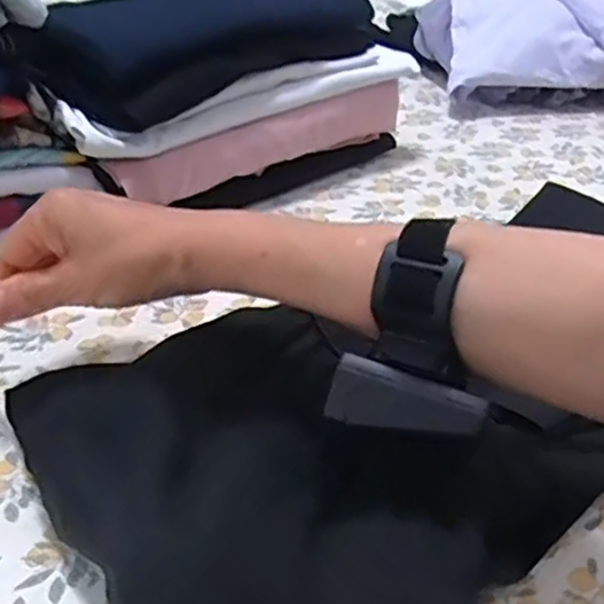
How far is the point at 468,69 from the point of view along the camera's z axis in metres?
0.76

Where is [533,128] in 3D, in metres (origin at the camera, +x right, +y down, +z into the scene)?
(0.252, -0.188, 0.756)

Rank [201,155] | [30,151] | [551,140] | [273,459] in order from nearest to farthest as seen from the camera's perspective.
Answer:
1. [273,459]
2. [30,151]
3. [201,155]
4. [551,140]

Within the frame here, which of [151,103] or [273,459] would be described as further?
[151,103]

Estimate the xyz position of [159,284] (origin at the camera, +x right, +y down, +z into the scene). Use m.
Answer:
(-0.067, -0.008, 0.345)

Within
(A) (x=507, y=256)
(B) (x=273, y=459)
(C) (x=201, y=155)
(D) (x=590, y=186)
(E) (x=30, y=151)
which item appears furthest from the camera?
(D) (x=590, y=186)

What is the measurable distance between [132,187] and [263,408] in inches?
9.97

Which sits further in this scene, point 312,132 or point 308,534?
point 312,132

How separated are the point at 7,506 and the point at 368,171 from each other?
0.44 meters

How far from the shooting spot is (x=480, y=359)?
29.3 centimetres

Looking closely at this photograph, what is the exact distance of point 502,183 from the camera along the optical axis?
25.93 inches

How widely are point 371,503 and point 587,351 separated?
0.373 feet

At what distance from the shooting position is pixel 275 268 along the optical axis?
0.32m

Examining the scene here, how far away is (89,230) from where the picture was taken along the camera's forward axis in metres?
0.35

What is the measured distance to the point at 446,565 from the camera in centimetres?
29.4

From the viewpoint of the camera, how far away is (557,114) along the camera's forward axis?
78.9cm

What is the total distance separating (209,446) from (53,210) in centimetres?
13.8

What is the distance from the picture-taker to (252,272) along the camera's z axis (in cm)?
32.5

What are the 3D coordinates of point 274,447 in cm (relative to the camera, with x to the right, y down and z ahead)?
(-1.2, 6.8, 32.9)

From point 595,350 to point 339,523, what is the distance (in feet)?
0.42

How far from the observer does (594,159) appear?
69.7 centimetres

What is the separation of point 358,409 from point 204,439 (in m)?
0.08

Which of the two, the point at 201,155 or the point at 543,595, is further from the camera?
the point at 201,155
